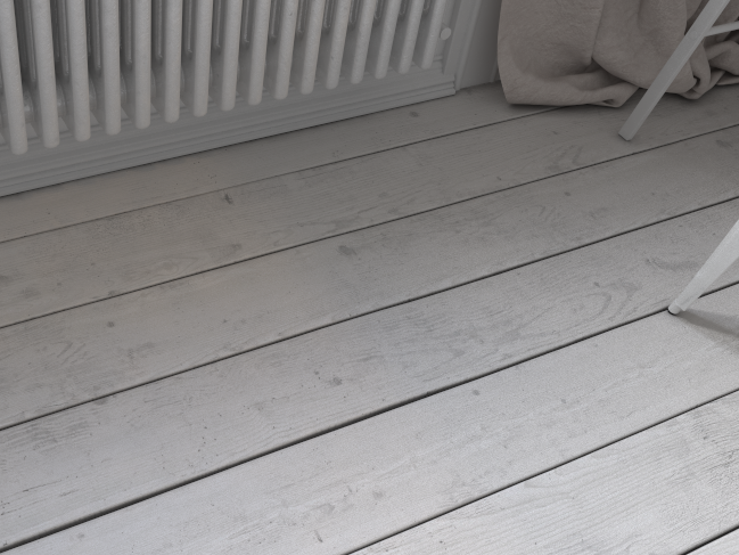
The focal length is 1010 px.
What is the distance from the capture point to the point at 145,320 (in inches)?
56.1

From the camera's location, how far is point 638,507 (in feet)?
4.34

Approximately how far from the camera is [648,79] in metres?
2.01

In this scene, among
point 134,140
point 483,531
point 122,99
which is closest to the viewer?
point 483,531

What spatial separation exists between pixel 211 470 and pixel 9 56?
0.61 m

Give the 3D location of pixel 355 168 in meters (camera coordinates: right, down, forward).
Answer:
(-0.02, -0.19, 1.77)

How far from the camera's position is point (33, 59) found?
1.39 metres

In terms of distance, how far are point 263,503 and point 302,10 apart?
0.78 m

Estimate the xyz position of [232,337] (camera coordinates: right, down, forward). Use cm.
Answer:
(-19, 9, 143)

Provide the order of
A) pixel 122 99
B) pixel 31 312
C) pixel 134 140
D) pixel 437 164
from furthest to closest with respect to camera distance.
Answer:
pixel 437 164 > pixel 134 140 > pixel 122 99 > pixel 31 312

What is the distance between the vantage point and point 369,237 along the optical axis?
164 centimetres

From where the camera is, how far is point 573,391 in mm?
1458

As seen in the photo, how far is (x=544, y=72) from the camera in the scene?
200cm

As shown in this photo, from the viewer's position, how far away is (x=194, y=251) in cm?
155

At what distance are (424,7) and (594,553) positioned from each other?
3.08ft

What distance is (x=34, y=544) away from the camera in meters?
1.14

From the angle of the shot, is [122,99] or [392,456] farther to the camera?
[122,99]

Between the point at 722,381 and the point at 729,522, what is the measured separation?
0.85 ft

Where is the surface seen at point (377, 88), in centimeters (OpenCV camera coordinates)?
(1, -35, 190)

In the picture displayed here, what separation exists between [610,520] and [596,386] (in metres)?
0.23

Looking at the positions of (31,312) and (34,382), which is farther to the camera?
(31,312)

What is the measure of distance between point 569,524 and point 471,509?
0.41 ft

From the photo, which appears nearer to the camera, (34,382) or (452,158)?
(34,382)
